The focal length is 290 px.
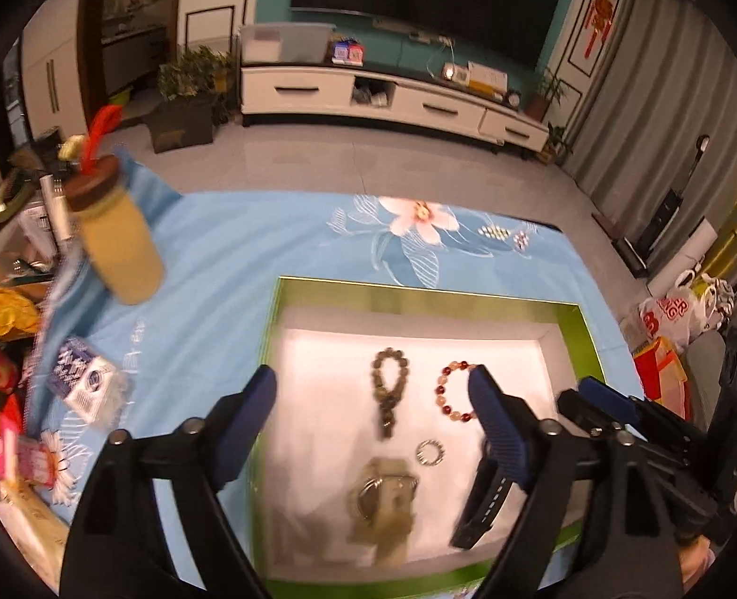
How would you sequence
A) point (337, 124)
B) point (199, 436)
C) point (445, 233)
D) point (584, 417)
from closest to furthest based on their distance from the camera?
1. point (199, 436)
2. point (584, 417)
3. point (445, 233)
4. point (337, 124)

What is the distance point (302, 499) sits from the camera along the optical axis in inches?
6.61

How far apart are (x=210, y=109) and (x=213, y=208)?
126.6 centimetres

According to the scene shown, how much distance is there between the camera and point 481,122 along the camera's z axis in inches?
58.48

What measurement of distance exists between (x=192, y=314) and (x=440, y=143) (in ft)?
5.98

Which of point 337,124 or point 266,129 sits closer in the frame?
point 266,129

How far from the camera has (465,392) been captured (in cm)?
24.0

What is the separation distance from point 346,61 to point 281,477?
5.582 feet

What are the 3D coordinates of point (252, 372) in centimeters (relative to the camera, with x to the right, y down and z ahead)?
(-9.4, 5.9, 21.6)

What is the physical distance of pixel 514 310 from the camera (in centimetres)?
22.9

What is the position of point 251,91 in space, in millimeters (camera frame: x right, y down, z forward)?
(-625, -1091, 1144)

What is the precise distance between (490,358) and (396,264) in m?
0.14

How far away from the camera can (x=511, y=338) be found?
0.903 feet

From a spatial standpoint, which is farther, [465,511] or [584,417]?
[465,511]

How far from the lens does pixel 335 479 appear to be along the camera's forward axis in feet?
0.59

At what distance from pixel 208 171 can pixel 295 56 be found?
2.467 ft

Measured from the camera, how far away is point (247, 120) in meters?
1.32

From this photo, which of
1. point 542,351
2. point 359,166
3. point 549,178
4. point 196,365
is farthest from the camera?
point 549,178

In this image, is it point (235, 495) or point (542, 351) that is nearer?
point (235, 495)

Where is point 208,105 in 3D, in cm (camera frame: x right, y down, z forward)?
(-79.7, -95.1, 103.1)

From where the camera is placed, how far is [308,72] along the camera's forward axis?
112.1 cm

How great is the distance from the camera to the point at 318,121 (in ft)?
4.71

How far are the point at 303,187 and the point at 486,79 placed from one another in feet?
5.03
